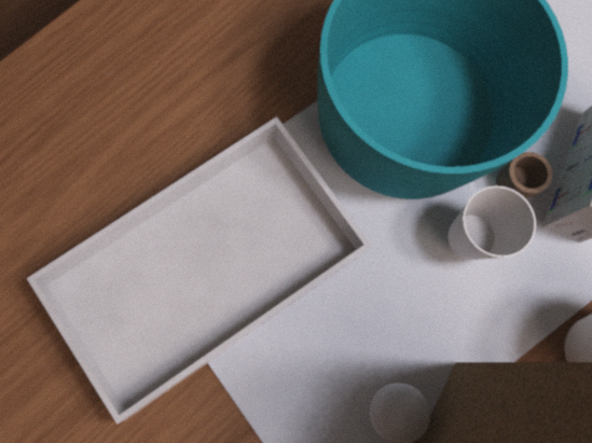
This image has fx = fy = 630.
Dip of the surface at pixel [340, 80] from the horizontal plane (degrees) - 0 deg
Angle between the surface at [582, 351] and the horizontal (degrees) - 81 deg
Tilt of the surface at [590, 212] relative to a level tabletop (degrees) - 90 deg
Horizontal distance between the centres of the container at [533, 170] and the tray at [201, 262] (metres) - 0.246 metres
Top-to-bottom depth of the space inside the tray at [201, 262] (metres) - 0.029 metres
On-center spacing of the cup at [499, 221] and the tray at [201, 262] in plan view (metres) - 0.201 metres
